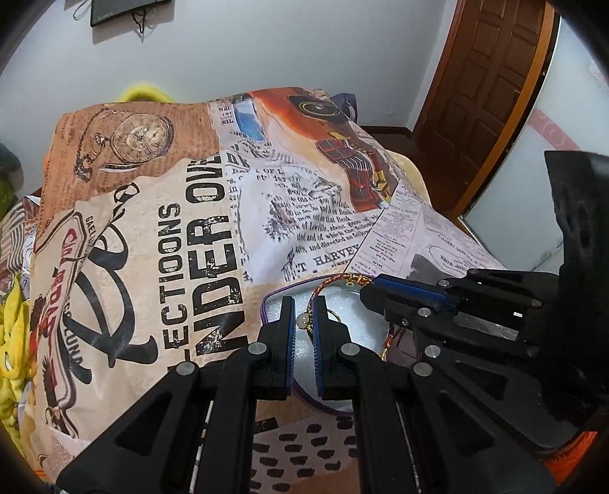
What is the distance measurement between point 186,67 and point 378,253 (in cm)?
122.8

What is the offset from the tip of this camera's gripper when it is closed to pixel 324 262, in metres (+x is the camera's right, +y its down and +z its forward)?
(0.018, -0.019, 0.080)

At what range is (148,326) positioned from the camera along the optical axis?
14.3 cm

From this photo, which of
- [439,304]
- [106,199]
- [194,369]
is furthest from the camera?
[106,199]

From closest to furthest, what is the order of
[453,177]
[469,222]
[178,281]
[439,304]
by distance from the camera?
[439,304] < [178,281] < [469,222] < [453,177]

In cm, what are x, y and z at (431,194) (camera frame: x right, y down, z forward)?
(84.2, -33.7, 137.9)

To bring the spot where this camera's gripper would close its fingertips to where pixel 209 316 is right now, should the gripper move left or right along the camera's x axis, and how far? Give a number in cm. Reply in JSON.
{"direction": "left", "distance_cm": 6.9}

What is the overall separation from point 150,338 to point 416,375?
0.175 m

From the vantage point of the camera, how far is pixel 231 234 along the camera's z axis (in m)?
0.202

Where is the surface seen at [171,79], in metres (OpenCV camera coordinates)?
(-0.660, -0.814, 0.792)

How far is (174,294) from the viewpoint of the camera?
0.535 feet

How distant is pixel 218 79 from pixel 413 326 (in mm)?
1316

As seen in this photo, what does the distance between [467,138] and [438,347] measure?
189.6cm

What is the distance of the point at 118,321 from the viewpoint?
0.133 meters

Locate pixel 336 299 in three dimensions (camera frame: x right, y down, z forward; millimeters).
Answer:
(23, 40, 167)

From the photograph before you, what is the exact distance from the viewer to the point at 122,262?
0.523ft

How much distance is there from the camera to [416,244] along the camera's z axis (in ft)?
0.756

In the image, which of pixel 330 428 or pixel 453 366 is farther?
pixel 330 428

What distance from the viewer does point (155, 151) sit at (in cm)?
32.7

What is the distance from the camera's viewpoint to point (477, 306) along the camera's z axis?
0.106 m

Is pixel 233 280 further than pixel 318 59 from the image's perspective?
No

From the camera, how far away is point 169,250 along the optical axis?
0.180m

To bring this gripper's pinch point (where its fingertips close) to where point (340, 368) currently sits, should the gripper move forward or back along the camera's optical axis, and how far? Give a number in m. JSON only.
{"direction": "back", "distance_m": 0.058}

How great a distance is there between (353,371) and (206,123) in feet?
1.801

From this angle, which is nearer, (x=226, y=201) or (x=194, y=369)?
(x=194, y=369)

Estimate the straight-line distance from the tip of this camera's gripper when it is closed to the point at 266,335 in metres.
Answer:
0.044

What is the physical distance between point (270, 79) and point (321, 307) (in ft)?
4.473
